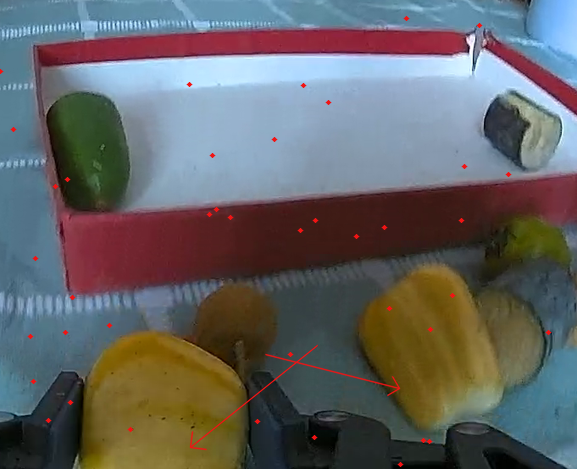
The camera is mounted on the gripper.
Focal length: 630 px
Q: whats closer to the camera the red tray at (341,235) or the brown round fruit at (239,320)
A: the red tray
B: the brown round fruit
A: B: the brown round fruit
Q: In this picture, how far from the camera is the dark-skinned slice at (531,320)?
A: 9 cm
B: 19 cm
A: B: 19 cm
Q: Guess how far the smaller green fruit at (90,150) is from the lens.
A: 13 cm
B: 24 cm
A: B: 24 cm
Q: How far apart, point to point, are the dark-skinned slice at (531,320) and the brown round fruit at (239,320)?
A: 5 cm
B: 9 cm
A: B: 9 cm
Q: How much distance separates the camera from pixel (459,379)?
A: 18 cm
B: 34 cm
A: A: 18 cm
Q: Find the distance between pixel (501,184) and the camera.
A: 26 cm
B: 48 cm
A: A: 26 cm
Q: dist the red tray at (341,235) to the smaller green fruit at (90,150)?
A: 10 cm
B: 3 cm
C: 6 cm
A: A: 10 cm
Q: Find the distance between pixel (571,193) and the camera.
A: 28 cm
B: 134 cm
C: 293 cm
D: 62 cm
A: A: 28 cm
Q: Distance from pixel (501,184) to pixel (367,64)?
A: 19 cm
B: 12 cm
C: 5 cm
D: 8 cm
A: A: 19 cm
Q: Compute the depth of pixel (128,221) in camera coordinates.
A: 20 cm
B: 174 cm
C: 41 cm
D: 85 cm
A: A: 20 cm
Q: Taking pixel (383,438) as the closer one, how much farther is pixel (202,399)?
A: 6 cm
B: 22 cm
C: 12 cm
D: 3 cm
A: D: 3 cm
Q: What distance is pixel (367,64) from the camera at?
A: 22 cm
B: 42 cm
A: B: 42 cm
